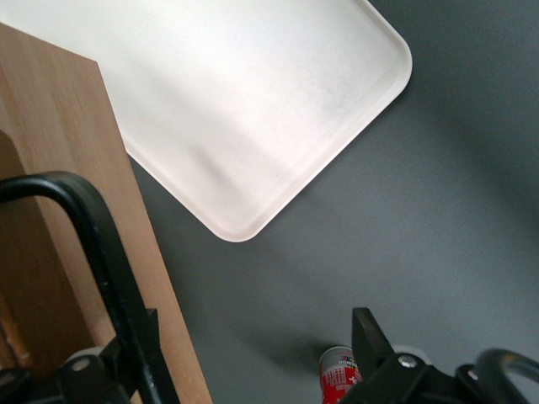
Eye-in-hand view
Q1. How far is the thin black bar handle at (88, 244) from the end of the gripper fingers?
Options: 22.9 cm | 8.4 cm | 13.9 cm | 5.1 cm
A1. 8.4 cm

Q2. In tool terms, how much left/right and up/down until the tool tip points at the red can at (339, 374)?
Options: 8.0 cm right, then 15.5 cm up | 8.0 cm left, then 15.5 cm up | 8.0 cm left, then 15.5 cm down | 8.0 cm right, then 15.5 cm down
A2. 8.0 cm right, then 15.5 cm down

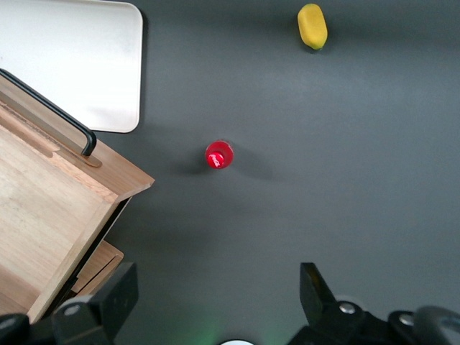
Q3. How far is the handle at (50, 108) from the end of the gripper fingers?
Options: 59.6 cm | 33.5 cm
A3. 33.5 cm

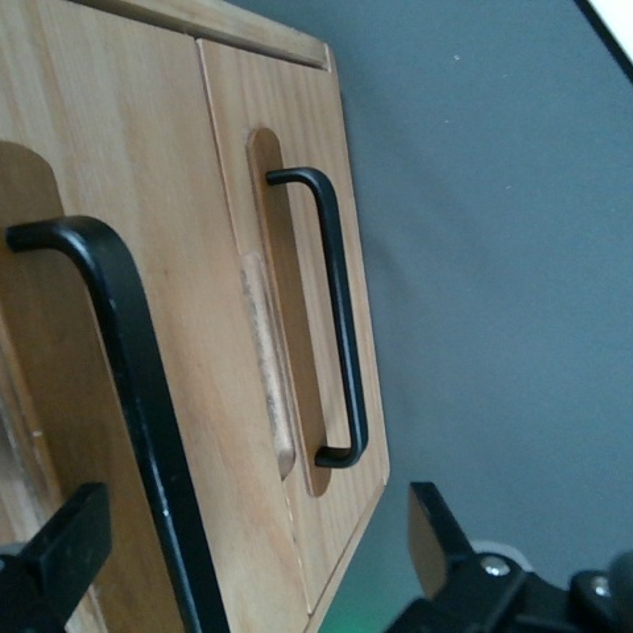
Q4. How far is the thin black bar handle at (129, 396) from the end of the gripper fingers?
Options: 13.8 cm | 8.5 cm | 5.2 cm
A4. 5.2 cm

